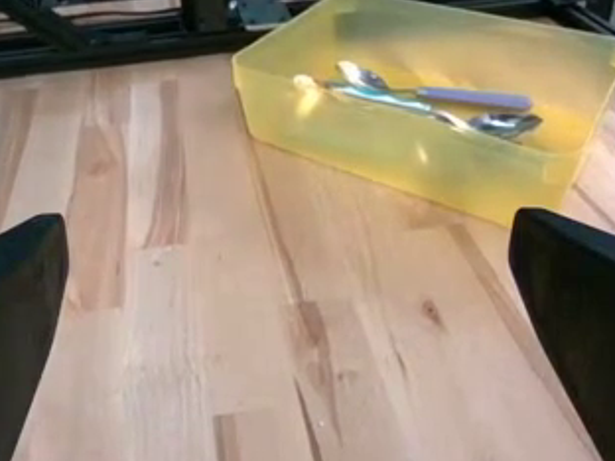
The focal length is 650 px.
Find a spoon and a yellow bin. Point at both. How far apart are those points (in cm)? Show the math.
Spoon: at (357, 75), depth ≈ 56.0 cm
Yellow bin: at (424, 44), depth ≈ 58.5 cm
Gap in the image plane ≈ 7.2 cm
Depth gap = 58.5 − 56.0 = 2.5 cm
Straight-line distance = √(gap in the image plane² + depth gap²) = √(7.2² + 2.5²) = 7.6 cm
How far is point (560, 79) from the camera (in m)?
0.507
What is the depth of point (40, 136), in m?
0.545
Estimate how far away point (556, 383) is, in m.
0.317
